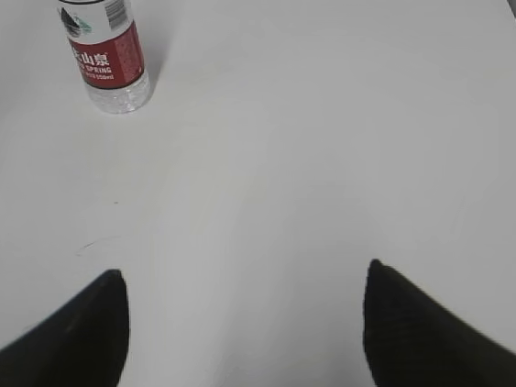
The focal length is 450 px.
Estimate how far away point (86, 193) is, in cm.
40.8
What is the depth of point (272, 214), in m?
0.391
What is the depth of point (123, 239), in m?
0.379
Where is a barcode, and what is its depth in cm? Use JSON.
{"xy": [116, 13], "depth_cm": 38.2}
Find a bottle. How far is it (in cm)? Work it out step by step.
Position in the image: (100, 27)
Edge pixels: (77, 60), (139, 44)
Span in pixels = √((139 − 77)² + (60 − 44)²) = 64 px
Physical span ≈ 5.8 cm
Distance = focal length × physical span ÷ span in pixels = 450 × 5.8 ÷ 64 = 40.8 cm
